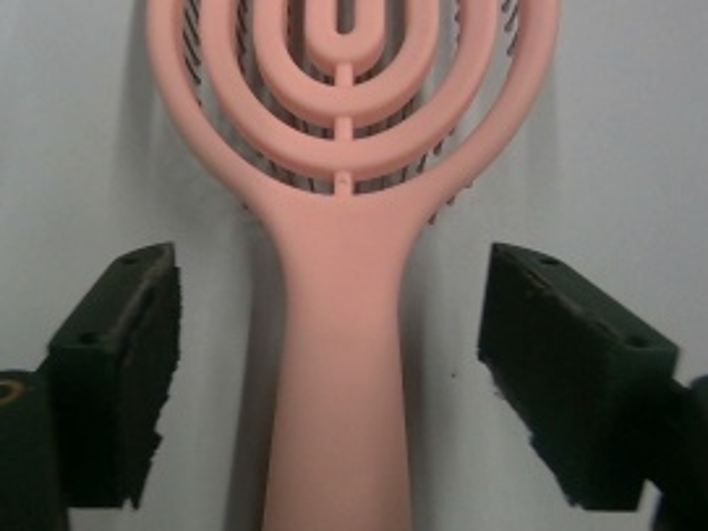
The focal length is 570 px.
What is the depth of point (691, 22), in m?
0.14
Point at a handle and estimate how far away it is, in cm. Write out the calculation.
Location: (338, 513)
Opposite edges: (280, 384), (401, 384)
Span in the image = 401 - 280 = 121 px
True span: about 2.0 cm
Distance = focal length * true span / span in the image = 570 * 2.0 / 121 = 9.4 cm
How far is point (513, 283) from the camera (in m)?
0.09
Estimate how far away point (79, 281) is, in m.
0.13
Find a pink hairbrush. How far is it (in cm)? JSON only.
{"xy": [291, 45], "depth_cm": 10.8}
